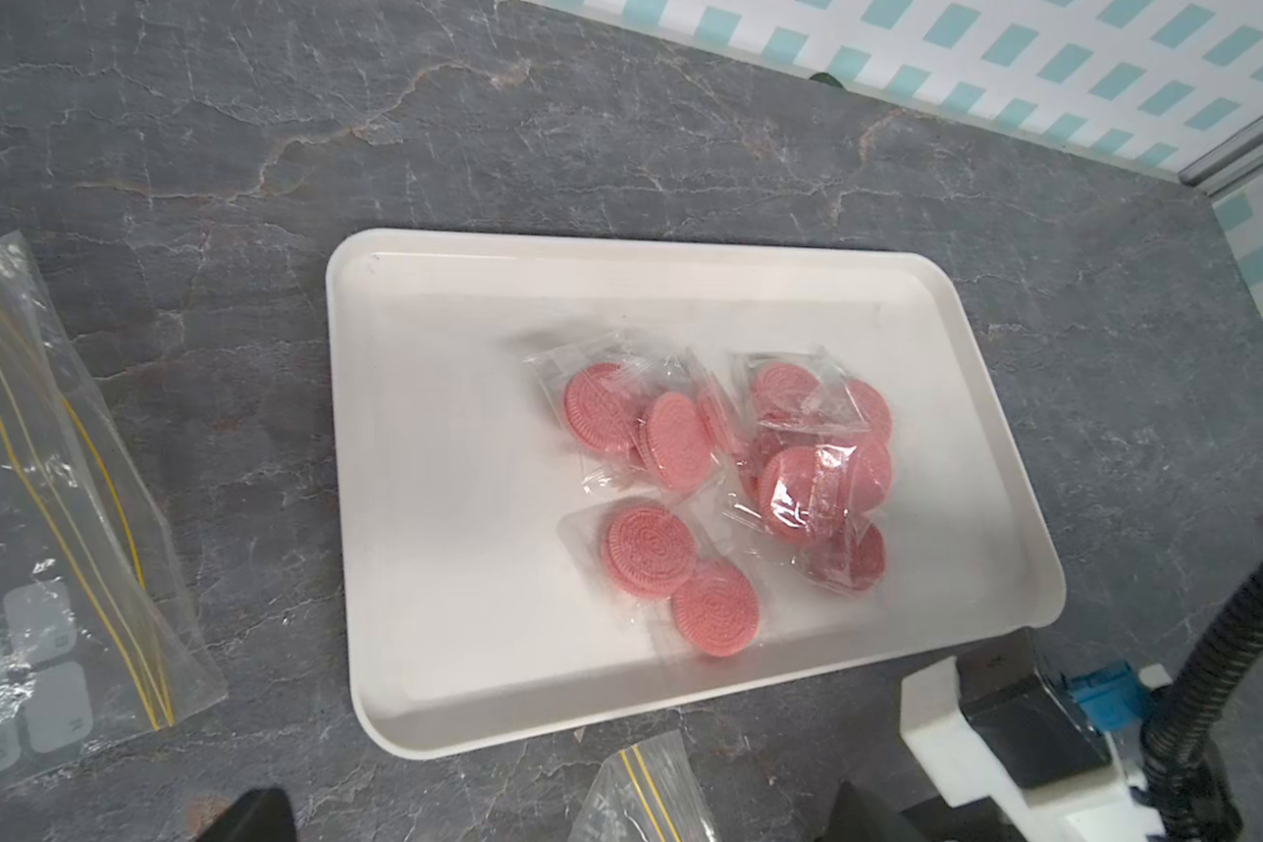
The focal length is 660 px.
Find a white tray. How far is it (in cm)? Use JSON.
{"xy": [495, 651], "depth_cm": 29.0}
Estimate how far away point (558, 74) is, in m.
0.422
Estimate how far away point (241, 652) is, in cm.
26.5
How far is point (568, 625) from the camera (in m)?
0.304
